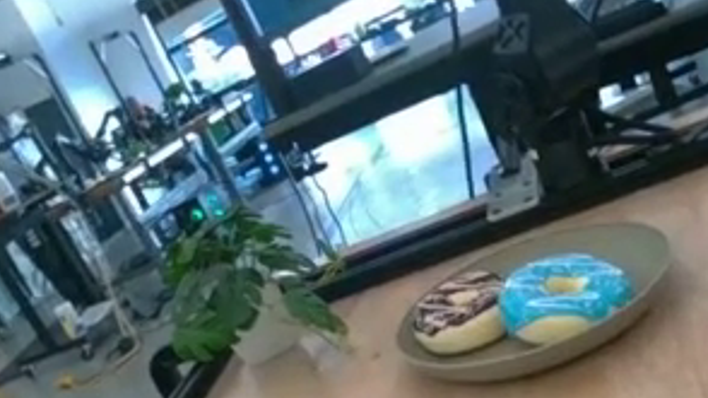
Q: Tell me how wide the blue-iced donut near (569, 290) is. Use inches. Round it. Reply in plain English.
A: For the blue-iced donut near (569, 290), the width is 3 inches.
Q: Estimate the distance from the camera to the blue-iced donut near (569, 290). Use inches. Round it. Reply in plain English.
A: The camera sees the blue-iced donut near (569, 290) at a depth of 19 inches.
Q: Distance of the blue-iced donut near (569, 290) relative to the grey plate near (627, 244) (inches)? Round it. Reply in plain English.
A: The actual distance between the grey plate near (627, 244) and the blue-iced donut near (569, 290) is close to 4 inches.
